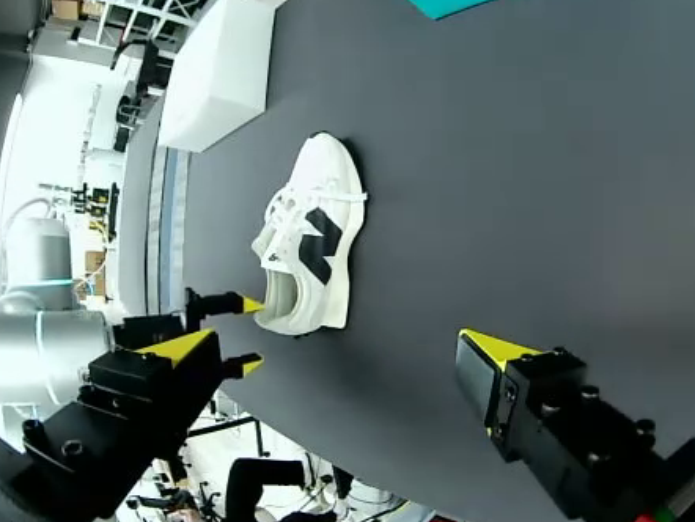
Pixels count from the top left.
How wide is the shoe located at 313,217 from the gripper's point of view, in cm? Roughly 12.2 cm.
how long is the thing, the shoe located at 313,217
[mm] Roughly 281 mm.
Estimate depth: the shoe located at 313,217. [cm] Approximately 43.6 cm.
